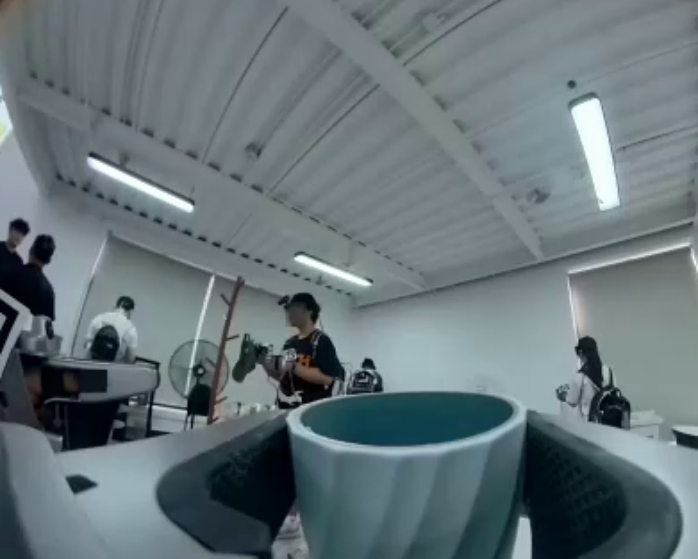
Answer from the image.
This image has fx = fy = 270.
In camera coordinates, the point at <589, 134> has a depth of 122 cm.
Looking through the camera, the point at <256, 100> is about 200 cm away.
Looking through the camera, the point at <470, 379> is about 369 cm away.
Between the point at <473, 350> and the point at <465, 211>, the one that comes first in depth is the point at <465, 211>.
The scene depth at the point at <540, 141> is 180 cm.
The distance from the camera to the point at <595, 202> is 221 cm.
